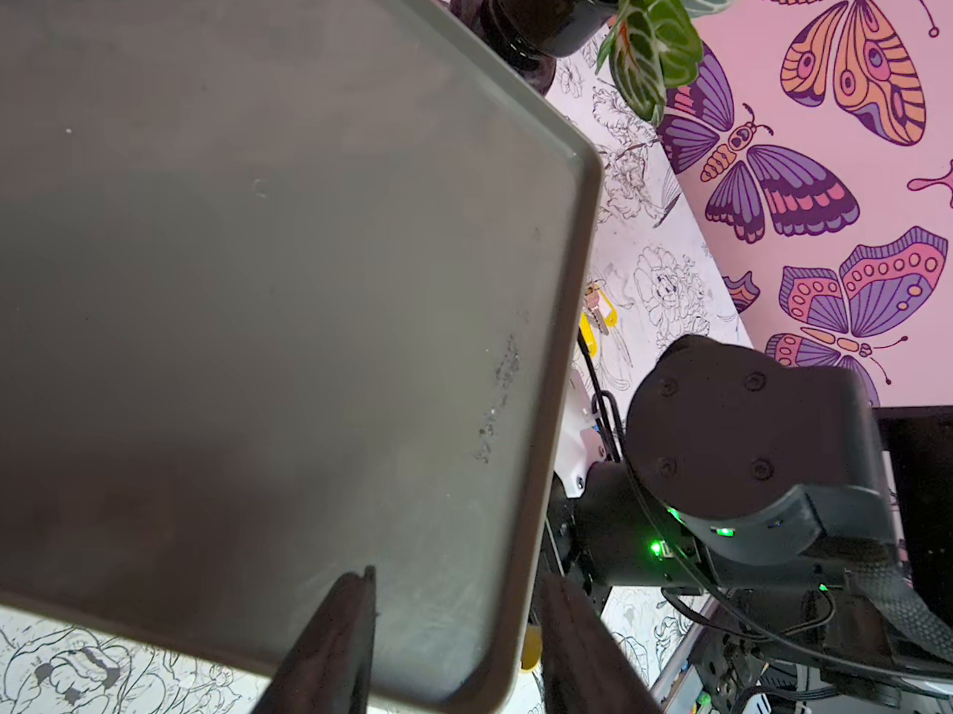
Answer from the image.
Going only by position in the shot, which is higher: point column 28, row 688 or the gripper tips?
the gripper tips
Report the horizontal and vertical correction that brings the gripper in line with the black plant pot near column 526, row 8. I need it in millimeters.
45 mm right, then 113 mm up
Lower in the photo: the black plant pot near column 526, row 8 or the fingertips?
the fingertips
